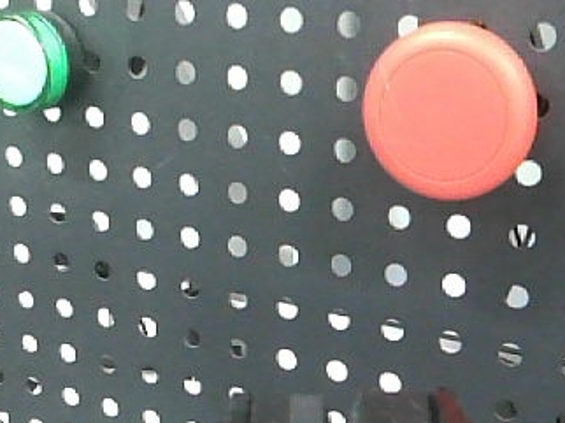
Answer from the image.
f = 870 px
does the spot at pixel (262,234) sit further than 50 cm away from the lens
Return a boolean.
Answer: false
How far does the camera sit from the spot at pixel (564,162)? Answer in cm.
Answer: 20.4 cm
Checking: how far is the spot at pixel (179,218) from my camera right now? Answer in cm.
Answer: 25.8 cm
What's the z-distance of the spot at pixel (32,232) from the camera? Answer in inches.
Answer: 11.3 in
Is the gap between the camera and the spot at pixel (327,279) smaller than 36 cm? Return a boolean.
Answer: true
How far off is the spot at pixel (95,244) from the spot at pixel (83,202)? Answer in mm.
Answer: 14 mm
